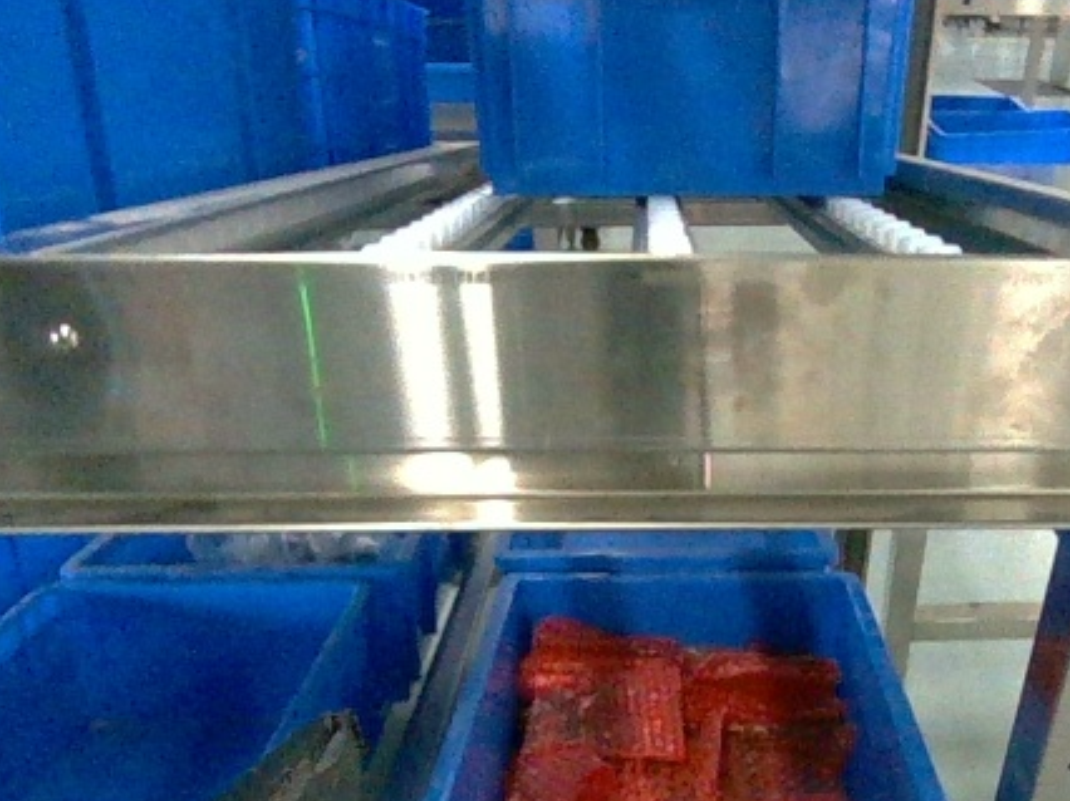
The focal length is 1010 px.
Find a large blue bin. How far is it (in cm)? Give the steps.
Position in the image: (634, 76)
Opposite edges: (480, 75), (902, 75)
Size in the image = 902 − 480 = 422 px
Physical size ≈ 32.3 cm
Depth = focal length × physical size / size in the image = 1010 × 32.3 / 422 = 77.3 cm
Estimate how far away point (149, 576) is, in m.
0.984
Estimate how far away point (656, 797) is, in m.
0.802
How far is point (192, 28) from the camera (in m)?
0.586
